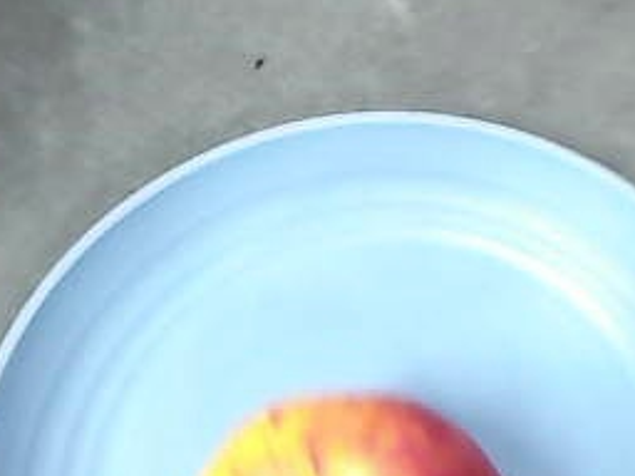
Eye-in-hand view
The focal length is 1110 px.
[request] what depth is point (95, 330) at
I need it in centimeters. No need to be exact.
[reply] 30 centimeters.
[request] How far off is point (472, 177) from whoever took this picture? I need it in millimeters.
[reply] 303 millimeters.
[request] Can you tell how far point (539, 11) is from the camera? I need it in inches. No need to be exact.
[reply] 13 inches.
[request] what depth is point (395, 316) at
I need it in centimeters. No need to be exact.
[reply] 31 centimeters.
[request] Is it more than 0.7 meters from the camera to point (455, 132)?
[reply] No.
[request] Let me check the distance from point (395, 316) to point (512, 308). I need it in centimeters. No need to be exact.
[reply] 3 centimeters.
